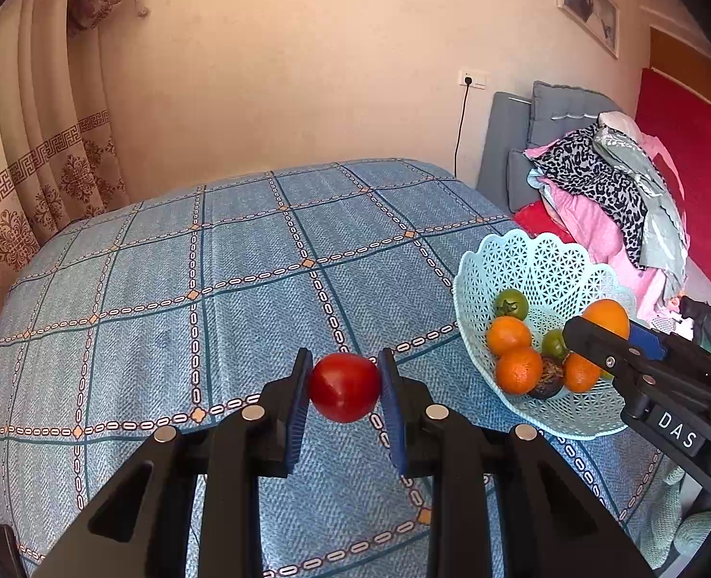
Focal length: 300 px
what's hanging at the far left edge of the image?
a beige patterned curtain
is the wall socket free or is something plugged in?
Something is plugged in, with a black cord hanging down from it.
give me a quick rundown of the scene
A black gripper is holding a round red tomato above a bed with a blue checked cover. To the right there's a light blue lattice bowl with oranges and some green and dark fruit, and another black arm reaching in over it. Behind that, a pile of clothes sits on a grey chair or sofa by a plain beige wall.
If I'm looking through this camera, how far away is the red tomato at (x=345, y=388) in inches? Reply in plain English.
The distance between the lens and the red tomato at (x=345, y=388) is 4.1 inches.
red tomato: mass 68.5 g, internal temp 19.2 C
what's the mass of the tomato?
The tomato's mass is 68.5 g.
